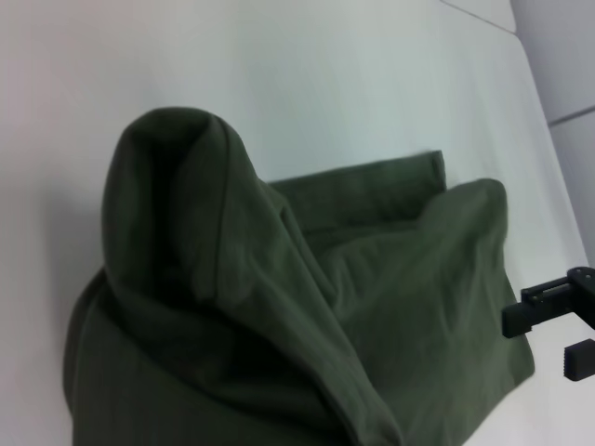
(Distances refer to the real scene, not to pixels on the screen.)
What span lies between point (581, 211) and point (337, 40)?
0.569 metres

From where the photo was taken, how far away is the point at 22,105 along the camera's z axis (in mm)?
262

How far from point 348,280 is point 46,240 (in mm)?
197

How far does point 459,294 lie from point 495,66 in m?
0.403

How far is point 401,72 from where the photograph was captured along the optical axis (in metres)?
0.546

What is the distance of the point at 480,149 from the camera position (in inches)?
25.39

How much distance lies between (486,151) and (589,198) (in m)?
0.296

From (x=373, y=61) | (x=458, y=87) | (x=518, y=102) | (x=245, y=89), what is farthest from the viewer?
(x=518, y=102)

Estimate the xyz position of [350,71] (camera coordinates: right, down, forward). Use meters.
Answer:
(0.049, -0.131, 0.478)

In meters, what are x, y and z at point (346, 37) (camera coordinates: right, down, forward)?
(0.047, -0.163, 0.488)

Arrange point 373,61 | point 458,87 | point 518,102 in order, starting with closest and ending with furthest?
point 373,61 < point 458,87 < point 518,102

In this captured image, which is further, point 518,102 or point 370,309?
point 518,102

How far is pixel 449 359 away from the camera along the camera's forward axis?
44.0 centimetres

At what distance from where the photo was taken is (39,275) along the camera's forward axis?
24.7 cm

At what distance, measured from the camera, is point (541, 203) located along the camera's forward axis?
2.451 ft

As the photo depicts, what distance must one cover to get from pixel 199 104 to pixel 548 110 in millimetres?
698

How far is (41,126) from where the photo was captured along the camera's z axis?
10.45 inches

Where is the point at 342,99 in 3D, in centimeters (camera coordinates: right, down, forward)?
(4.1, -10.3, 45.8)

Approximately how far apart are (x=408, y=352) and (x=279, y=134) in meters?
0.181

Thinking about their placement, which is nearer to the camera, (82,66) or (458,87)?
(82,66)

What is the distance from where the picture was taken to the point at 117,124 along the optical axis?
296 mm

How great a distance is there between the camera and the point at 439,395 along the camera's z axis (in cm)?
42.3

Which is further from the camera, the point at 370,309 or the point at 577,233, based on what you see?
the point at 577,233
